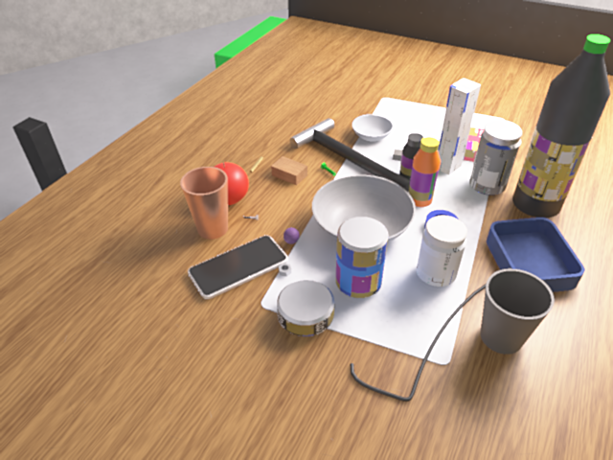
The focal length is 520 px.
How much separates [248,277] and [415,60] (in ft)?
2.91

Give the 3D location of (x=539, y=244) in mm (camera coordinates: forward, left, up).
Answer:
(880, -398, -25)

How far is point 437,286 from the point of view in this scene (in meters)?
0.81

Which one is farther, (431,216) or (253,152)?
(253,152)

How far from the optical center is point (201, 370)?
2.339 ft

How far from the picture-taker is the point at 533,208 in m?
0.93

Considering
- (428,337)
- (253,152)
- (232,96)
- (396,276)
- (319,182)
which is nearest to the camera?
(428,337)

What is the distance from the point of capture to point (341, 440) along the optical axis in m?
0.64

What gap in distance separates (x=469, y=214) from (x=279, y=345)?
1.435 ft

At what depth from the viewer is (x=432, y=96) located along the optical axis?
1.27m

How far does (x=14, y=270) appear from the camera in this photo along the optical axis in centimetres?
85.5

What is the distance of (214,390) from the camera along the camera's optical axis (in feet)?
2.27

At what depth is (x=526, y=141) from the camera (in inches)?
43.95

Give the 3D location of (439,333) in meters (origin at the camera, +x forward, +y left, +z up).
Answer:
(0.747, -0.192, -0.149)

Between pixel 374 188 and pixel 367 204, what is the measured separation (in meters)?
0.03

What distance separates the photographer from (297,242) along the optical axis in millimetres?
892

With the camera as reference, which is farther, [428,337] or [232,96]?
[232,96]

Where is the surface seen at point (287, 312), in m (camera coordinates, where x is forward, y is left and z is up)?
(0.737, 0.027, -0.118)

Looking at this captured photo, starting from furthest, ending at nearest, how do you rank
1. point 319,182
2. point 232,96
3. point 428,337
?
point 232,96 > point 319,182 > point 428,337

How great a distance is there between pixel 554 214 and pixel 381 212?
12.21 inches

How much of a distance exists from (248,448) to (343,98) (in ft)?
2.89

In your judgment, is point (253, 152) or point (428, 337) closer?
point (428, 337)

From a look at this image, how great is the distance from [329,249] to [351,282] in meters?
0.12
